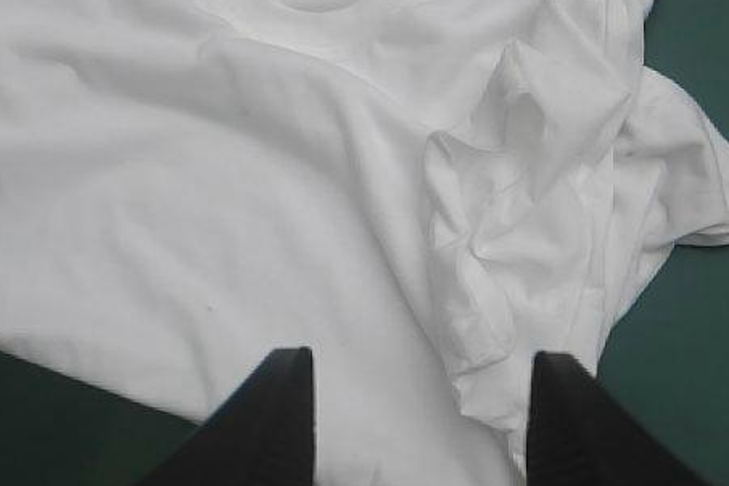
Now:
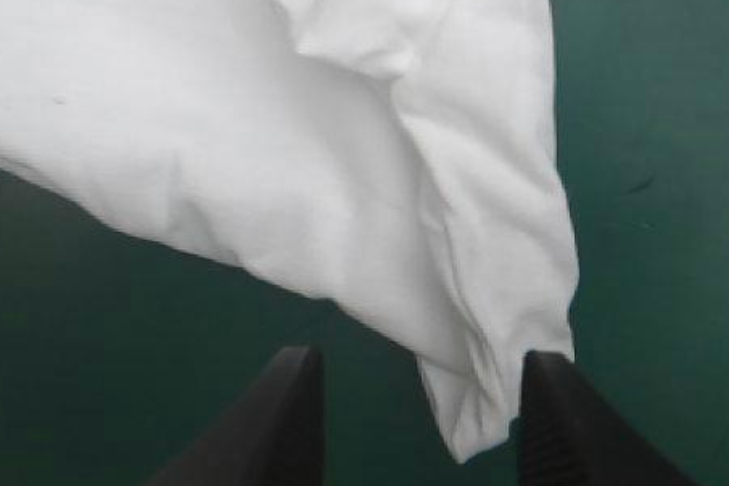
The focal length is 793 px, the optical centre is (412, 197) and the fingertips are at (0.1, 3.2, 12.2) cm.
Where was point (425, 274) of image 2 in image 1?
out of view
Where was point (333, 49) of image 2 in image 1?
[479, 413]
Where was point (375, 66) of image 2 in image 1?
[500, 424]
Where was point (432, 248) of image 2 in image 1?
out of view
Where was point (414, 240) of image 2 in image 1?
out of view
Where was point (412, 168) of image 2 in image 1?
[516, 485]
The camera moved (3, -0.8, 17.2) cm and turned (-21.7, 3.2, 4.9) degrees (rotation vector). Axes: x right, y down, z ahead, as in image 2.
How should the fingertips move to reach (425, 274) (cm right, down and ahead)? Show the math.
Match in image 1: out of view, so can't triangulate
Depth by eye ≈ 20.3 cm
Right of the camera = (x − centre x) × depth ÷ focal length = (425 − 412) × 20.3 ÷ 793 = 0.3 cm
Down from the camera = (y − centre y) × depth ÷ focal length = (274 − 197) × 20.3 ÷ 793 = 2.0 cm
Offset = (right, down, depth) − fingertips = (0.3, 2.0, 20.3) − (0.1, 3.2, 12.2) = (0.2, -1.2, 8.1) cm
Would closing now pinch that exact spot? no
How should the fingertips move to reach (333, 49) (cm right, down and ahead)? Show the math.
Match in image 1: (479, 413)
Lens distortion: small
Corrected for the turn = (479, 413) rotated by (21.7, -3.2, -4.9) degrees = (438, 103)
Shift in x = 438 − 333 = 105 px
Pixels from centre = 438 − 412 = 26 px
Depth = (focal length × move right − pixels from centre × move ahead) ÷ shift = (793 × 3 − 26 × 17.2) ÷ 105 = (2379 − 447.2) ÷ 105 = 1931.8 ÷ 105 = 18.4 cm
Right of the camera = (x − centre x) × depth ÷ focal length = (333 − 412) × 18.4 ÷ 793 = -1.8 cm
Down from the camera = (y − centre y) × depth ÷ focal length = (49 − 197) × 18.4 ÷ 793 = -3.4 cm
Offset = (right, down, depth) − fingertips = (-1.8, -3.4, 18.4) − (0.1, 3.2, 12.2) = (-1.9, -6.6, 6.2) cm
Would closing now pinch that exact spot? no
